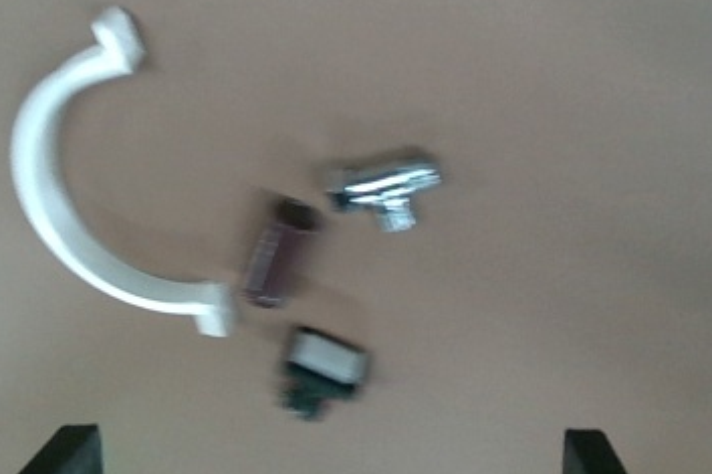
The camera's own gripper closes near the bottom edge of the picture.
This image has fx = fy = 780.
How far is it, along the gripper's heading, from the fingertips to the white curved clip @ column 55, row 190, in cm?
30.4 cm ahead.
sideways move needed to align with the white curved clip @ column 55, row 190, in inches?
7.3 in left to line up with the white curved clip @ column 55, row 190.
